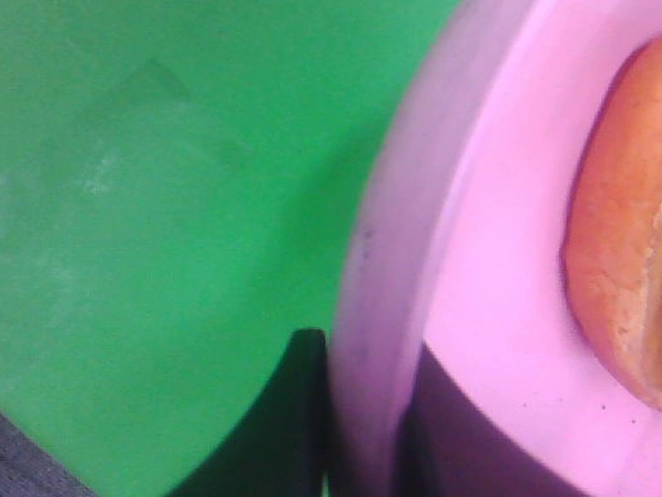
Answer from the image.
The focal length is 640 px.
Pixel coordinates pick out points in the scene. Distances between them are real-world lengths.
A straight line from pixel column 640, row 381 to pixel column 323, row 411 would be 3.3 in long.
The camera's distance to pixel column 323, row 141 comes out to 11.5 in.
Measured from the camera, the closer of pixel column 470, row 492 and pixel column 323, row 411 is pixel column 470, row 492.
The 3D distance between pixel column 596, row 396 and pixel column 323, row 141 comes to 6.7 in.
